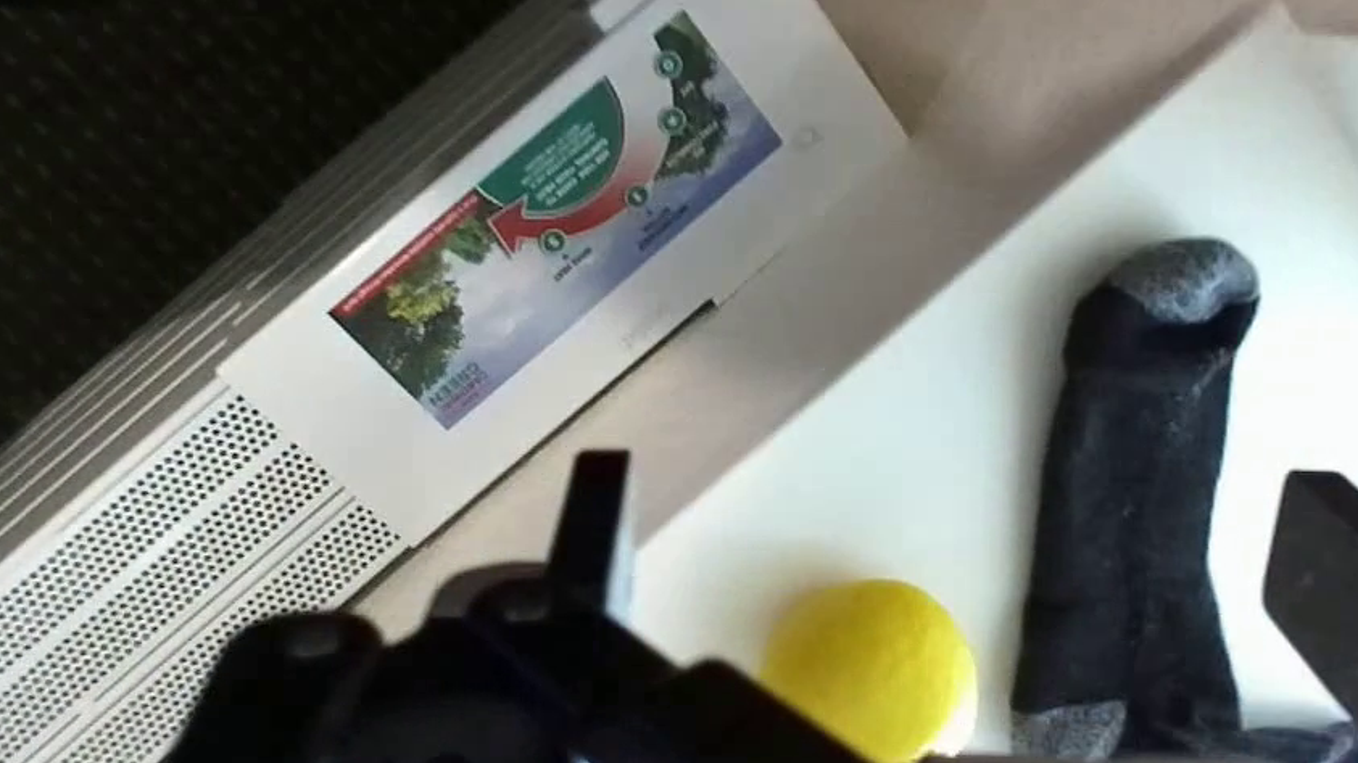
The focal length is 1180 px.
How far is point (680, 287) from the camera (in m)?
0.552
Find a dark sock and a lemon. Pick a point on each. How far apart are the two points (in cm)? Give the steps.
Dark sock: pixel (1134, 485), depth ≈ 42.0 cm
Lemon: pixel (873, 668), depth ≈ 37.3 cm
Gap in the image plane ≈ 11.1 cm
Depth gap = 42.0 - 37.3 = 4.7 cm
Straight-line distance = sqrt(gap in the image plane^2 + depth gap^2) = sqrt(11.1^2 + 4.7^2) = 12.1 cm
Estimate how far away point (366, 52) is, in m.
1.065
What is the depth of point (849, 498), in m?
0.410
